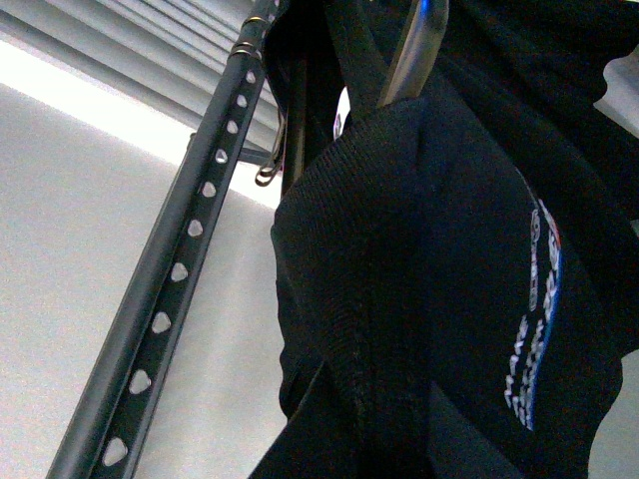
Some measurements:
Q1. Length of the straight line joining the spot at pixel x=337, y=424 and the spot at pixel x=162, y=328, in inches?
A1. Just about 14.5in.

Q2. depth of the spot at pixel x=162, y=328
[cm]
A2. Somewhere near 39.0cm.

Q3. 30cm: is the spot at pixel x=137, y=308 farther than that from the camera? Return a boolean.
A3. true

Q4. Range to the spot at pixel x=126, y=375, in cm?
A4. About 34.7cm.

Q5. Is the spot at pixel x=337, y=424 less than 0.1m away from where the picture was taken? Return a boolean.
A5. true

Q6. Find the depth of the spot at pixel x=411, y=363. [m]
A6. Its depth is about 0.065m.

